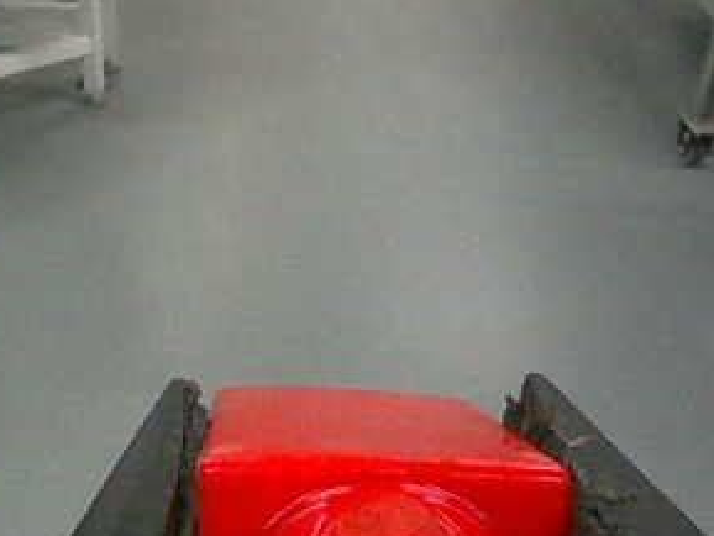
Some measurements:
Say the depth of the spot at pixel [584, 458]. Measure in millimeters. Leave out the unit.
90
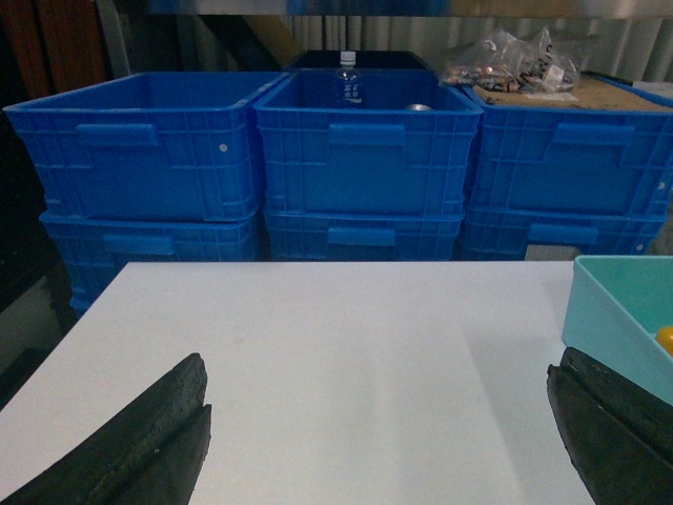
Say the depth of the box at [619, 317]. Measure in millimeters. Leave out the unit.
360
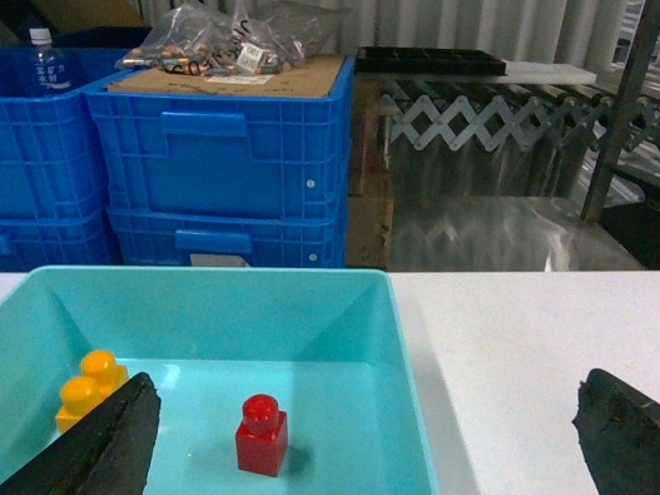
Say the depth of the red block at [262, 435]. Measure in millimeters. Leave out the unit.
350
